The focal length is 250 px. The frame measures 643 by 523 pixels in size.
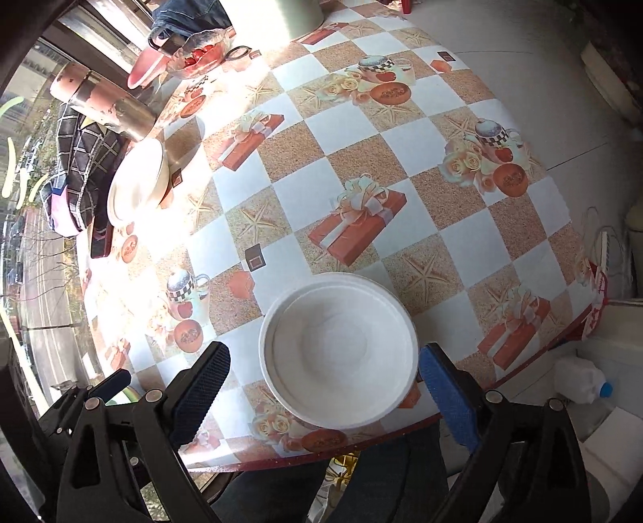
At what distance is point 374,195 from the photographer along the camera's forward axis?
0.235 metres

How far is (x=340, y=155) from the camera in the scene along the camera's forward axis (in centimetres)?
24.2

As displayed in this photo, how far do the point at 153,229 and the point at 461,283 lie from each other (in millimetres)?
386

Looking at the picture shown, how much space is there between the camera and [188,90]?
0.965ft

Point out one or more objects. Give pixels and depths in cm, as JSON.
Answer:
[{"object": "checkered table", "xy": [361, 133], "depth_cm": 24.0}, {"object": "white bowl", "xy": [340, 350], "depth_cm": 22.9}]

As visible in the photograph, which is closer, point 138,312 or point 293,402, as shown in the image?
point 293,402

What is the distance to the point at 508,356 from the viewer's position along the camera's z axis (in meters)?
0.198

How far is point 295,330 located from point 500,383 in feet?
0.750

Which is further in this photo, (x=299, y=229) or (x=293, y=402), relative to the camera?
(x=299, y=229)

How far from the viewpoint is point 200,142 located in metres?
0.277

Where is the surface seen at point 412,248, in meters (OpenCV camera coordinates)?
(0.085, -0.025, 0.228)

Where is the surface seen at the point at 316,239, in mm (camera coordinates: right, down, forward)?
(-7, -34, 244)

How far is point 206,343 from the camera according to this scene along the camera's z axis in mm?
261

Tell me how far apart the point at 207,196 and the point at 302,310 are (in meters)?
0.185

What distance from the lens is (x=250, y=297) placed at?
25.3 cm

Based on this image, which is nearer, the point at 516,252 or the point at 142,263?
the point at 516,252

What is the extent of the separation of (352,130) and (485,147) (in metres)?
0.157

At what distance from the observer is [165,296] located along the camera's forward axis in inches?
10.82
